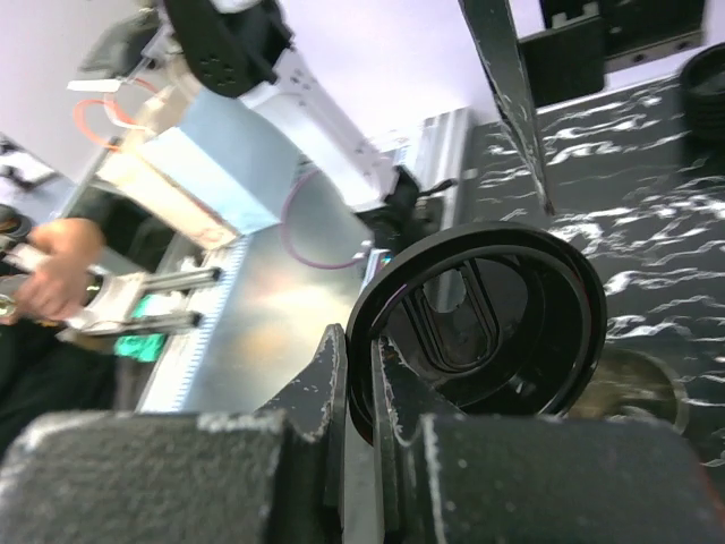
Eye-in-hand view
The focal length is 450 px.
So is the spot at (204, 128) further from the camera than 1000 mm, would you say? Nope.
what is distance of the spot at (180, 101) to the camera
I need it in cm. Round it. I'd say 85 cm.
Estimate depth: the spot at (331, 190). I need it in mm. Looks like 880 mm.
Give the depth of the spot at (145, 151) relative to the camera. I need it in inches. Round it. That's 31 in.
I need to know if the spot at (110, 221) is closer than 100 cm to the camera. Nope.
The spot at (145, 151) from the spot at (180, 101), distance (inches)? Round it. That's roughly 5 in.
